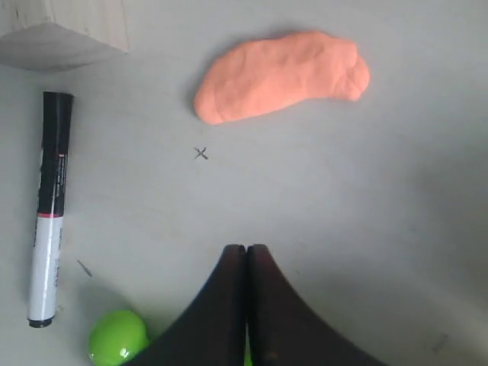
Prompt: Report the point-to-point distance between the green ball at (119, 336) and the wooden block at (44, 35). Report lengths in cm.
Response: roughly 15.5 cm

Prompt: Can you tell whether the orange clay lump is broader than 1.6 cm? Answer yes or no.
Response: yes

